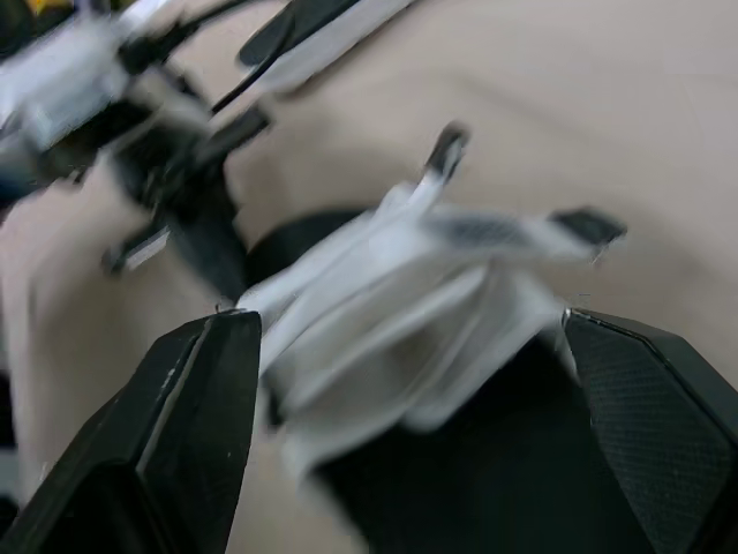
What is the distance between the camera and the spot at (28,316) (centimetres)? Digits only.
32.9
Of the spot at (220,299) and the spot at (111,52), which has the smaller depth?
spot at (111,52)
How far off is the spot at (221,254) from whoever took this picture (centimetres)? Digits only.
20.9
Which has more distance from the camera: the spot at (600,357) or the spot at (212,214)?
spot at (212,214)
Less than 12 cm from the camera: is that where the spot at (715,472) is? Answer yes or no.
Yes
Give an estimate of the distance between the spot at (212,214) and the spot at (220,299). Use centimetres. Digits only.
4.5
